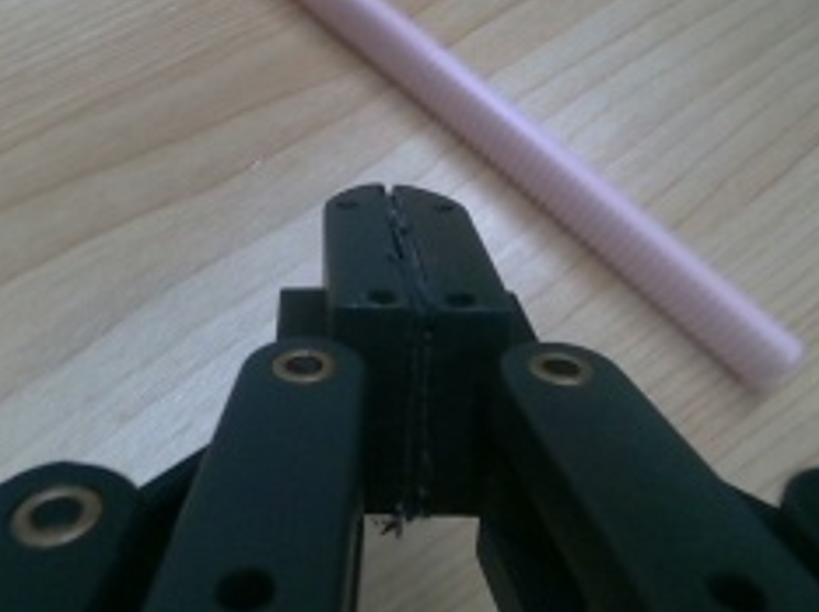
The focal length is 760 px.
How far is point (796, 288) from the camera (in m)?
0.15
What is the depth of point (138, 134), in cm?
14.8
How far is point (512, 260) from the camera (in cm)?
14.4
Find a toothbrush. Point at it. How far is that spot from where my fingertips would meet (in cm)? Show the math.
Where the fingertips would meet: pixel (407, 276), depth ≈ 11.2 cm
Toothbrush: pixel (474, 106), depth ≈ 15.3 cm
Forward = object depth - fingertip depth = 15.3 - 11.2 = 4.1 cm
Right of the fingertips ≈ 1.7 cm
Down from the fingertips ≈ -3.3 cm
Straight-line distance = √(forward² + right² + down²) = √(4.1² + 1.7² + (-3.3)²) = 5.5 cm
